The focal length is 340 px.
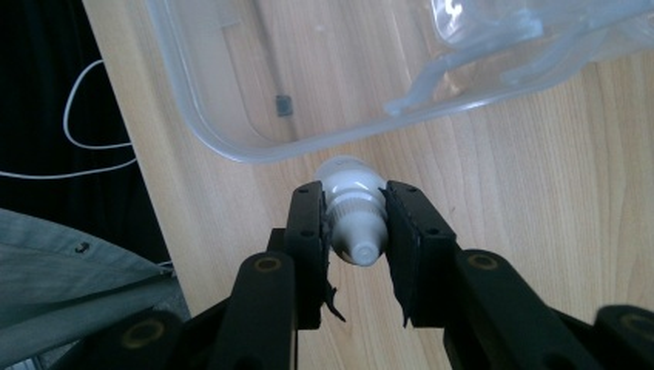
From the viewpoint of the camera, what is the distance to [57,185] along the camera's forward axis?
0.849 ft

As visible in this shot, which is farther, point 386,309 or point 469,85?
point 386,309

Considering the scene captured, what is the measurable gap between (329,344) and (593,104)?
0.896 ft

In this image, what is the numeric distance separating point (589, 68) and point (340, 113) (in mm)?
186

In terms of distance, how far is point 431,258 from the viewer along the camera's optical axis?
74 millimetres

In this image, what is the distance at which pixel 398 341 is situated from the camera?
271mm

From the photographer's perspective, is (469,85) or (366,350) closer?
(469,85)

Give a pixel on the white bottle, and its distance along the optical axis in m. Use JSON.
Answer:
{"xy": [353, 211], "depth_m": 0.095}

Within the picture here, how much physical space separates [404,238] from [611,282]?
286 mm

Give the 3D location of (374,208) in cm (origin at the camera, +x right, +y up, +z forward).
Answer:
(1.4, -0.7, 9.8)

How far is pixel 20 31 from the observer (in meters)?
0.234

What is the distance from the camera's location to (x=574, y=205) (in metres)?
0.257

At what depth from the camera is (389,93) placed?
0.243 m

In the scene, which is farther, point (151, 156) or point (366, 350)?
point (366, 350)

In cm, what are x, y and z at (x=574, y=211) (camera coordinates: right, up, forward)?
(19.2, -2.1, 25.8)

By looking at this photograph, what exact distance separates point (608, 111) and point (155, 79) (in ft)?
1.097

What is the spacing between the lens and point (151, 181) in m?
0.250

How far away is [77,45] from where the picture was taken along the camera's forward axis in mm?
256
